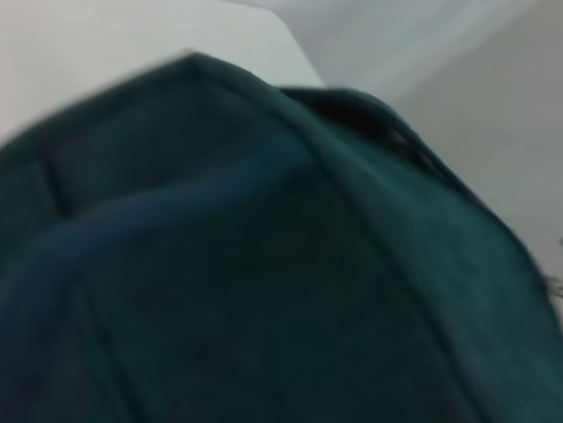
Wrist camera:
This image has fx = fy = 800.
The depth at point (x=531, y=168) is 5.1 feet.
Straight-line distance, point (x=472, y=119) to point (x=531, y=168): 0.5 feet.
Measured from the camera, point (x=557, y=58) is 4.9 feet away.
